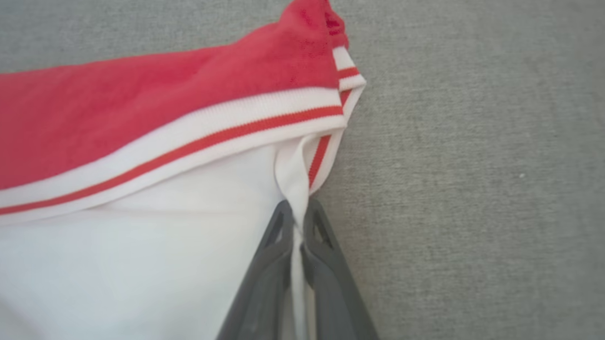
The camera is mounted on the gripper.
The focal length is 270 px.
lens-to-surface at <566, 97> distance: 11.7 centimetres
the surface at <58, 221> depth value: 10.7 centimetres
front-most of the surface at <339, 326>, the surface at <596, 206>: the surface at <339, 326>
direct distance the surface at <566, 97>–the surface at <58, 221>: 21.9 centimetres
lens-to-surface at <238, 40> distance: 12.7 centimetres
